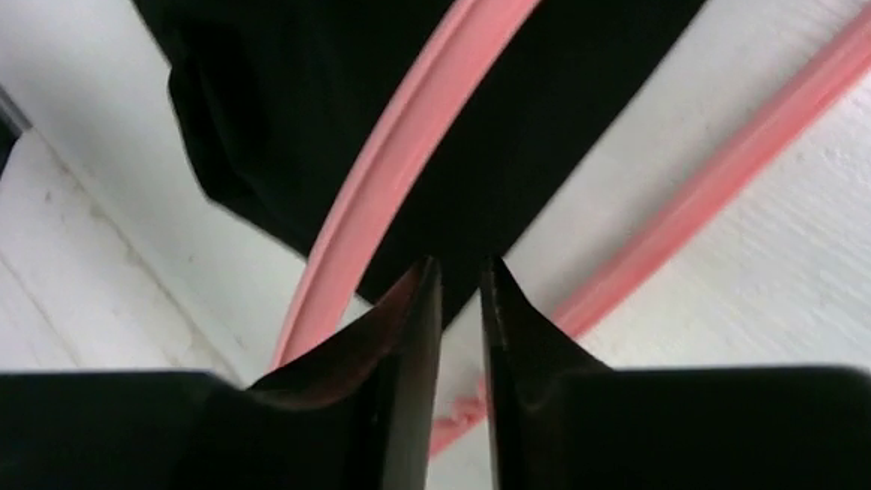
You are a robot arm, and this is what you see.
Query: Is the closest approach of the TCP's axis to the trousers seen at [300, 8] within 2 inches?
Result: No
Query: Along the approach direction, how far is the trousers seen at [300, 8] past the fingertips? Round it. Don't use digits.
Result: Six inches
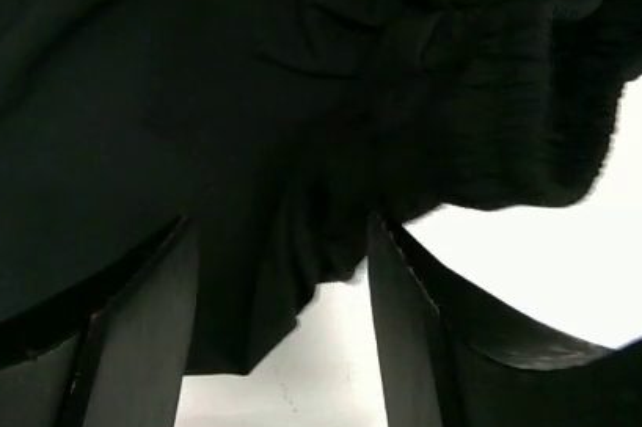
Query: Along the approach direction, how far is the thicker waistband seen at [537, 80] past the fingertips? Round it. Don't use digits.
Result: Two inches
